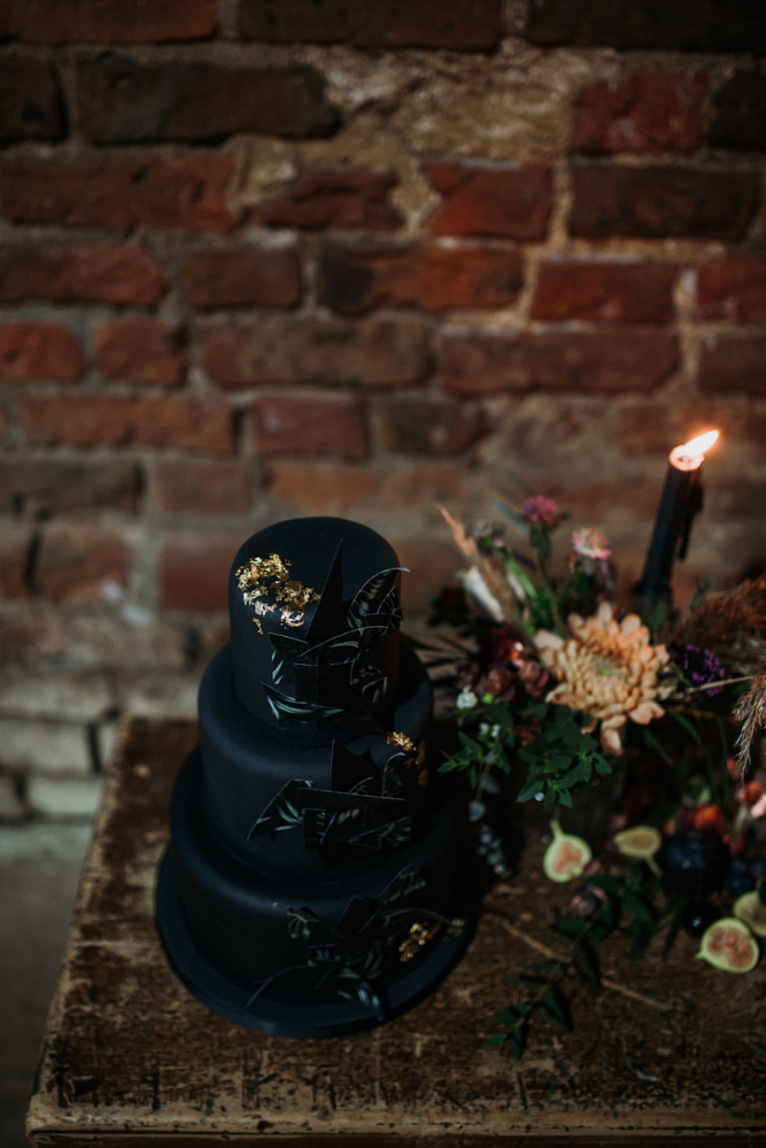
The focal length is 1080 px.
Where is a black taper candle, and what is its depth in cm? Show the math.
Pixel: (674, 518)
Endpoints: (651, 600), (702, 435)
Apparent span = sqrt((702 - 651)^2 + (600 - 435)^2) = 173 px
Physical span: about 12.7 cm
Distance from the camera = focal length * physical span / apparent span = 1080 * 12.7 / 173 = 79.3 cm
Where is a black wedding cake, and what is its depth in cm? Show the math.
Pixel: (314, 798)
Endpoints: (309, 1032), (318, 518)
Apparent span = sqrt((318 - 309)^2 + (1032 - 518)^2) = 514 px
Physical span: about 34.4 cm
Distance from the camera = focal length * physical span / apparent span = 1080 * 34.4 / 514 = 72.3 cm
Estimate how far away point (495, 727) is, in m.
0.766
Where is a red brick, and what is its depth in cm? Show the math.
Pixel: (199, 100)
Endpoints: (79, 98), (337, 109)
Apparent span = sqrt((337 - 79)^2 + (109 - 98)^2) = 258 px
Physical span: about 22.3 cm
Distance from the camera = focal length * physical span / apparent span = 1080 * 22.3 / 258 = 93.3 cm
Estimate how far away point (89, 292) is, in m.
1.017
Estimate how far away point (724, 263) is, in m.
0.988
